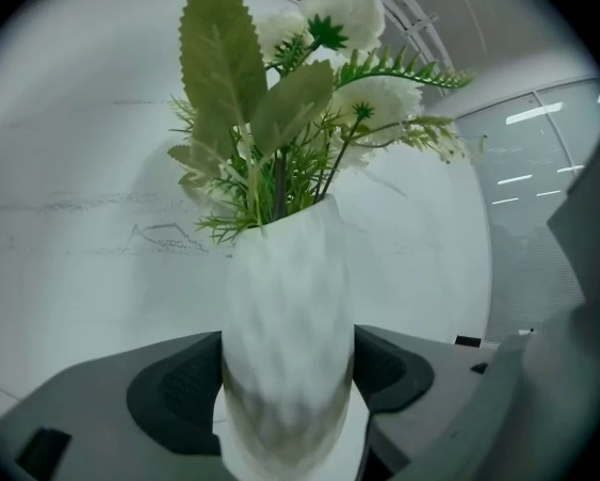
range to the white ribbed vase (centimeters): 4.8
the point at 270,135 distance from lens (centimeters): 5.1
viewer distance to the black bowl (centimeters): not in view
the point at 391,167 depth estimate (centimeters): 35.0
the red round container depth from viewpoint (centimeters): can't see any red round container
